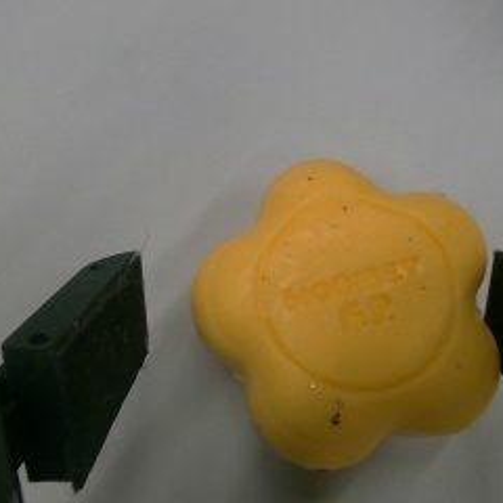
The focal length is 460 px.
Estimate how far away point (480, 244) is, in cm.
9.5
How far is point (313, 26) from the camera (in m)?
0.15
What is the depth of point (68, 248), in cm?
12.5
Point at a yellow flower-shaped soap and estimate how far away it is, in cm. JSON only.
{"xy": [342, 315], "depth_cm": 8.5}
